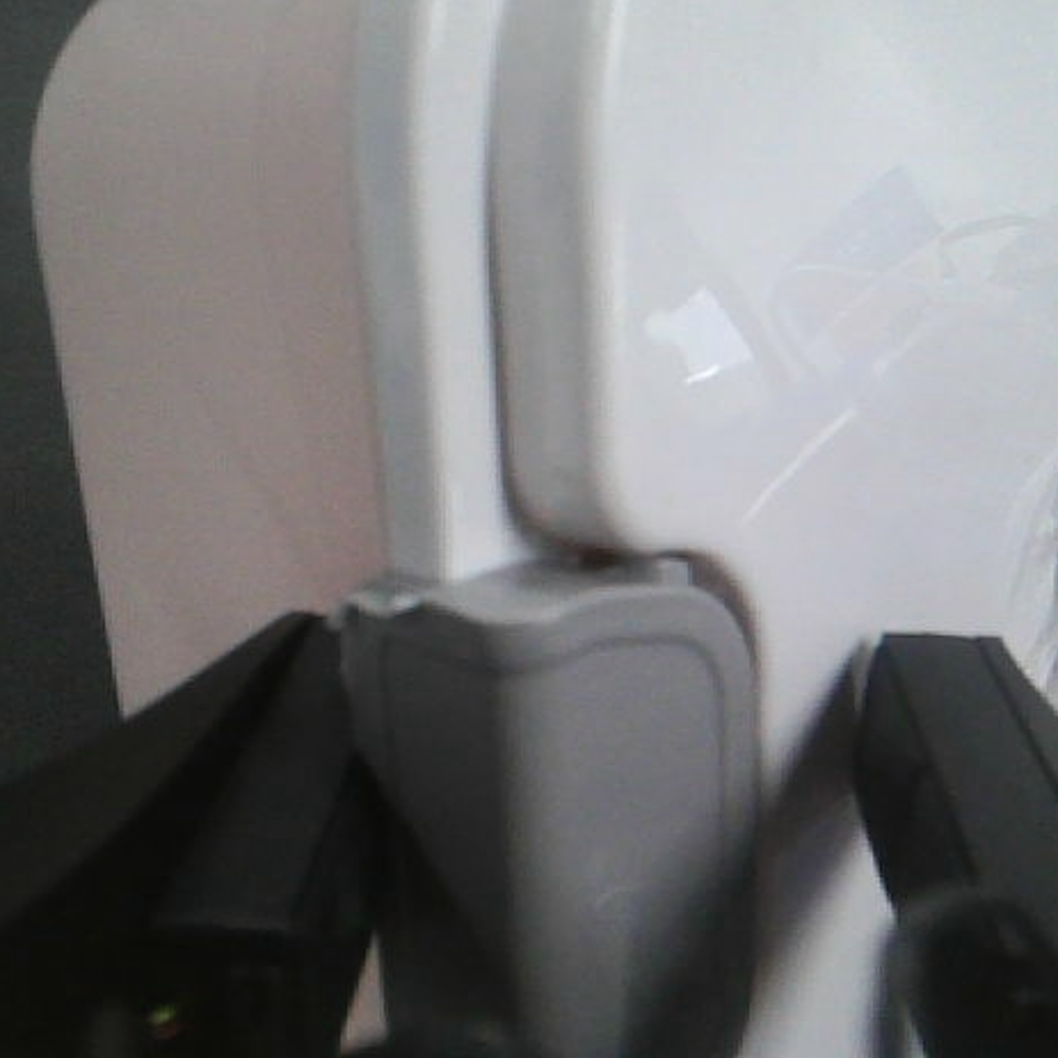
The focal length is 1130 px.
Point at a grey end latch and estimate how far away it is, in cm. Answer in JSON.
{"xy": [551, 725], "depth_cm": 8.2}
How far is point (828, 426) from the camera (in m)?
0.106
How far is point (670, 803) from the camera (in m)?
0.094
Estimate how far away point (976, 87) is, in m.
0.114
